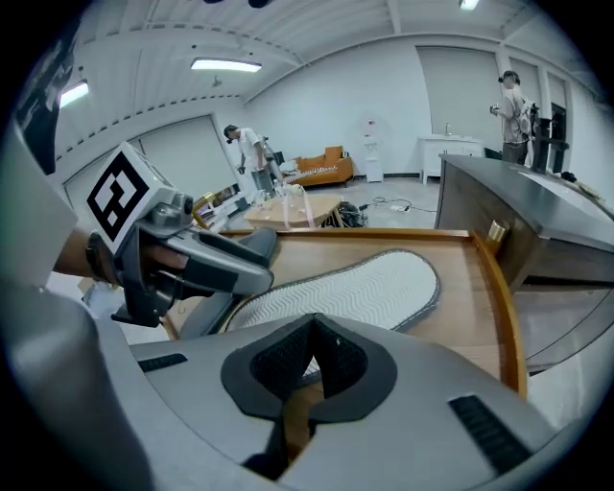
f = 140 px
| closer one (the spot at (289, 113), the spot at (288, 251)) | The spot at (288, 251). |
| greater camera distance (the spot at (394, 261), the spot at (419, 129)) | The spot at (419, 129). |
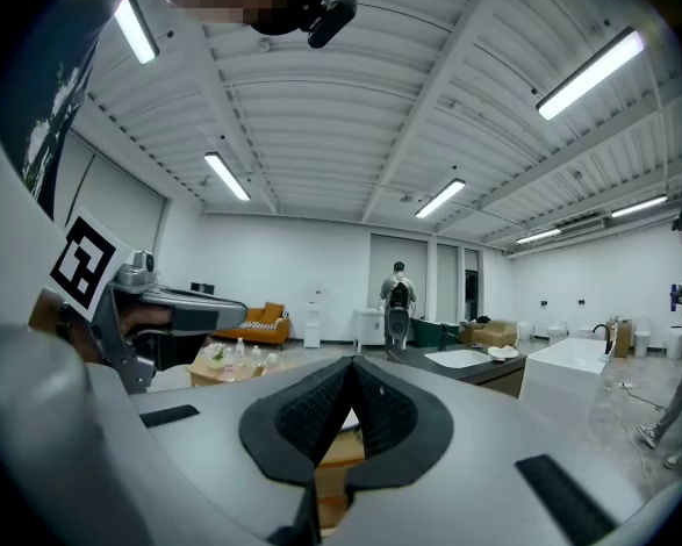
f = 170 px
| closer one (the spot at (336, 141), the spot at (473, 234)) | The spot at (336, 141). |
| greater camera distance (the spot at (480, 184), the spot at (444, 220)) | The spot at (444, 220). |
